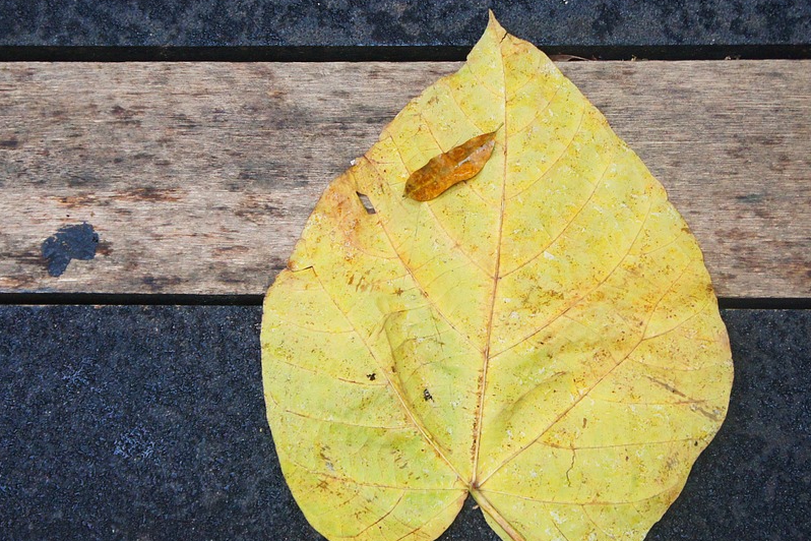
Q1. Let me know the depth of the yellow leaf at (496, 327).
A1. 414 mm

Q2. The small yellow leaf fragment at (450, 167) is how far from the camera?
A2. 401 mm

Q3. For this image, determine the depth of the spot at (24, 80).
A3. 493 mm

Q4. Tell me the distance from the viewpoint to the spot at (789, 23).
A4. 490 mm

Q5. How far does the camera sit from the spot at (547, 283)?
A5. 412 mm

Q6. Range to the spot at (515, 182)?
A6. 407 mm

Q7. Could you tell me how far apart the small yellow leaf fragment at (450, 167) and the yellow leaf at (496, 327) really are?
A7. 68 mm

